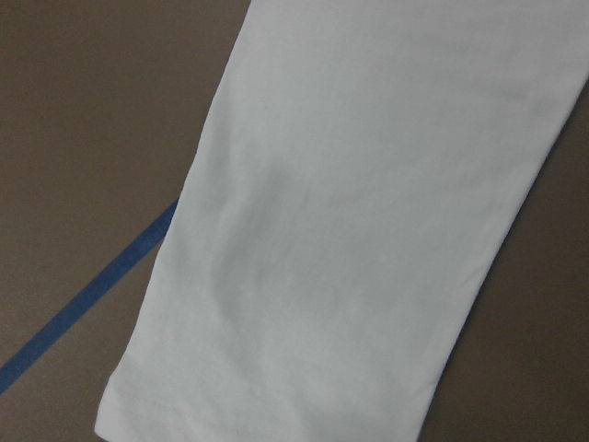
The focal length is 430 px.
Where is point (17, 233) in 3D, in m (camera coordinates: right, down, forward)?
(-0.139, 0.005, 0.214)

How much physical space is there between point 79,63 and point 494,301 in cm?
23.8

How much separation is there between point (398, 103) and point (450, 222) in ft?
0.200

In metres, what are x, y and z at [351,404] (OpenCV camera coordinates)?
(0.023, 0.074, 0.175)

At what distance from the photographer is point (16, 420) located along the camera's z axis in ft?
0.632

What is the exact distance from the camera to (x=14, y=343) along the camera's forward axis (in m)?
0.201

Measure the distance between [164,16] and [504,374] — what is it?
0.783 ft

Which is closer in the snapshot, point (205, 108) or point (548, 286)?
point (548, 286)

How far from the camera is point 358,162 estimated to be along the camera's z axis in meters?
0.198

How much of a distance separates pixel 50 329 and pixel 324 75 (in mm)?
178

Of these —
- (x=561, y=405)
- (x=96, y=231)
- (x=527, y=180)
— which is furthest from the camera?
(x=96, y=231)

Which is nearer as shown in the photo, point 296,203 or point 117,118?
point 296,203

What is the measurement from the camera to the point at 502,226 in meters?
0.183

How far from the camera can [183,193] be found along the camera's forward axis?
206 millimetres

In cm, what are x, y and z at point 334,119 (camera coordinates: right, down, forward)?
(1.9, -5.0, 20.4)

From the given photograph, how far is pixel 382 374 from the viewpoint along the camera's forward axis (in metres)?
0.176

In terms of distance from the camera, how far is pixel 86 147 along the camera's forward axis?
0.719 ft

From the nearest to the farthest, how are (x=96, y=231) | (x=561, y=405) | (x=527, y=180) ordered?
(x=561, y=405), (x=527, y=180), (x=96, y=231)

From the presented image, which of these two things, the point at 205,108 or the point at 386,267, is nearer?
the point at 386,267

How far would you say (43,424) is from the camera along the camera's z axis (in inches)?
7.51

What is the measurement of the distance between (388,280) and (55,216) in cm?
16.4

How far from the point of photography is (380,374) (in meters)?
0.176

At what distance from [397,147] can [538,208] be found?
65mm
